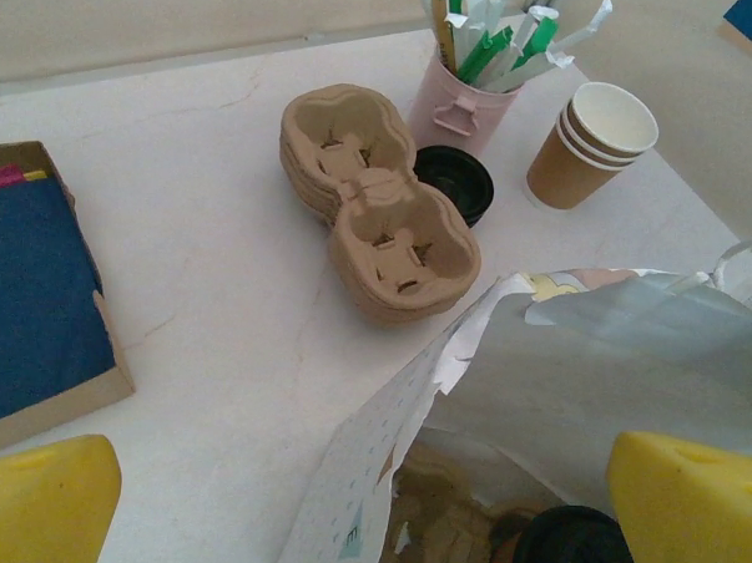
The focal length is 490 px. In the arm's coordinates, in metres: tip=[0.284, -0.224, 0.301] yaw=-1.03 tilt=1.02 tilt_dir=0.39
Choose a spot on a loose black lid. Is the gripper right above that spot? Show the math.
Loose black lid: at (453, 184)
Going straight down, the gripper lands at: (265, 546)
Gap right in the image ≈ 0.158 m
Gap up in the image ≈ 0.321 m
Image right, in the arm's axes = (cos(yaw), sin(yaw)) = (cos(-1.03), sin(-1.03)) = (0.515, -0.857)
Image up, in the arm's axes = (-sin(yaw), cos(yaw)) = (0.857, 0.515)
Move = gap right · image right + gap up · image up = 0.158 · (0.515, -0.857) + 0.321 · (0.857, 0.515) = (0.356, 0.030) m
New position = tip + move = (0.284, -0.224) + (0.356, 0.030) = (0.640, -0.194) m
Length of the move = √(0.356² + 0.030²) = 0.357 m
Lined up (within 0.02 m)? 0.357 ≥ 0.02, so no
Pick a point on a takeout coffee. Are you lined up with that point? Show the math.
Takeout coffee: at (571, 546)
Going straight down, the gripper lands at: (265, 546)
Gap right in the image ≈ 0.155 m
Gap up in the image ≈ -0.006 m
Image right, in the arm's axes = (cos(yaw), sin(yaw)) = (cos(-1.03), sin(-1.03)) = (0.515, -0.857)
Image up, in the arm's axes = (-sin(yaw), cos(yaw)) = (0.857, 0.515)
Move = gap right · image right + gap up · image up = 0.155 · (0.515, -0.857) + (-0.006) · (0.857, 0.515) = (0.075, -0.136) m
New position = tip + move = (0.284, -0.224) + (0.075, -0.136) = (0.359, -0.360) m
Length of the move = √(0.075² + (-0.136)²) = 0.155 m
Lined up (within 0.02 m)? 0.155 ≥ 0.02, so no
